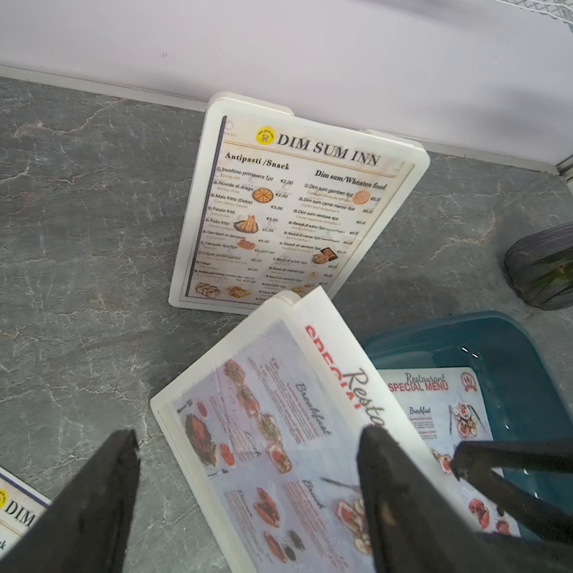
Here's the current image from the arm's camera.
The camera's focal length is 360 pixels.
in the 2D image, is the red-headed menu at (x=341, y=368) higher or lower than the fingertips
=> higher
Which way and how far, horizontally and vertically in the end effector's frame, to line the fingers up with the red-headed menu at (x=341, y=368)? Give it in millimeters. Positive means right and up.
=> [47, -38]
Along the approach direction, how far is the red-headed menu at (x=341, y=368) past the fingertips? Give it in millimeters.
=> 66
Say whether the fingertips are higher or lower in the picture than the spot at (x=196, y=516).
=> higher
